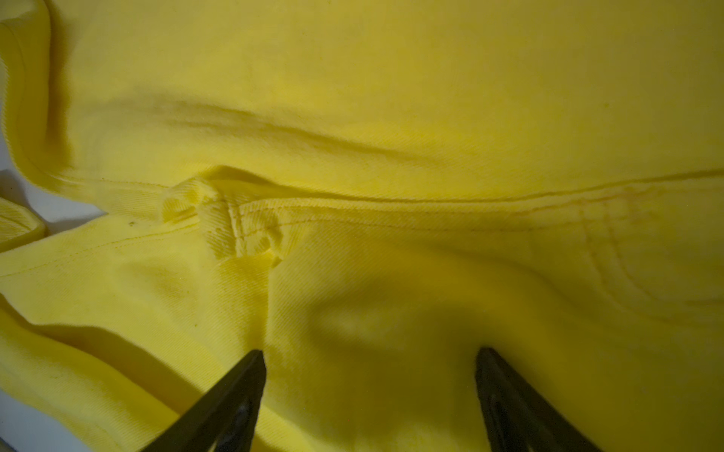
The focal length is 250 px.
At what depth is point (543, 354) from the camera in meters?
0.084

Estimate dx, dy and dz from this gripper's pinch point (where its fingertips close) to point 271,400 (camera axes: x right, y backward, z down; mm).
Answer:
(-40, -11, 20)

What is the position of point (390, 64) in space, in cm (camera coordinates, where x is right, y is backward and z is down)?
(0.9, -10.3, -5.9)

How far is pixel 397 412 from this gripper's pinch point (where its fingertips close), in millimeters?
21

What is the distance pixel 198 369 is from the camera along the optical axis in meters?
0.139

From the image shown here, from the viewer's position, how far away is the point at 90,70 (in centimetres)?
17.8

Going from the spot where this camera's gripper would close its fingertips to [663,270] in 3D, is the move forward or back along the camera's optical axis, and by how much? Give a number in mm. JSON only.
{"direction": "back", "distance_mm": 19}

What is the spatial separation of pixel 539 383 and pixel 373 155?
9.5 cm

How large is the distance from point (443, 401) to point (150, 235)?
17.2 cm

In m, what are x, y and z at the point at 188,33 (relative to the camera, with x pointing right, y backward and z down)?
(-0.103, -0.144, -0.100)

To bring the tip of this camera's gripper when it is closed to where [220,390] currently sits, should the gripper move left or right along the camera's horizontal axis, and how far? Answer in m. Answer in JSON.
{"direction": "left", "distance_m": 0.041}

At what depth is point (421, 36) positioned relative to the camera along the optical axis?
0.328ft

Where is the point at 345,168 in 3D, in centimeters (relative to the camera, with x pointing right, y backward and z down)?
(-1.0, -10.6, -2.0)

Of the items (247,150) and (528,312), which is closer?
(528,312)

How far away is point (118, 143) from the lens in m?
0.144

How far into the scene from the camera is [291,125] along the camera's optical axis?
0.385 feet

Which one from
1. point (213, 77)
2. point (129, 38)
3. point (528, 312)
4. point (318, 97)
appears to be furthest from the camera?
point (129, 38)

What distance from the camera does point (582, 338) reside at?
8.3 centimetres

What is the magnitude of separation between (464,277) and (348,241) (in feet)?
0.150

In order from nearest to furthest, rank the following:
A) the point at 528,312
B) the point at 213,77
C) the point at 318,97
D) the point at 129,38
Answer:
the point at 528,312 → the point at 318,97 → the point at 213,77 → the point at 129,38

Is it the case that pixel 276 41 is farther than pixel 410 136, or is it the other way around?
pixel 276 41

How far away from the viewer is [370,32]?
10.7cm

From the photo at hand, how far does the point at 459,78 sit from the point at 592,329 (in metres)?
0.092

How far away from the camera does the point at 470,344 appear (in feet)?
0.300

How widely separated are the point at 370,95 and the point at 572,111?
0.072 meters

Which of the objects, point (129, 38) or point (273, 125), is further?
point (129, 38)

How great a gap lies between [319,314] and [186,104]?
5.09 inches
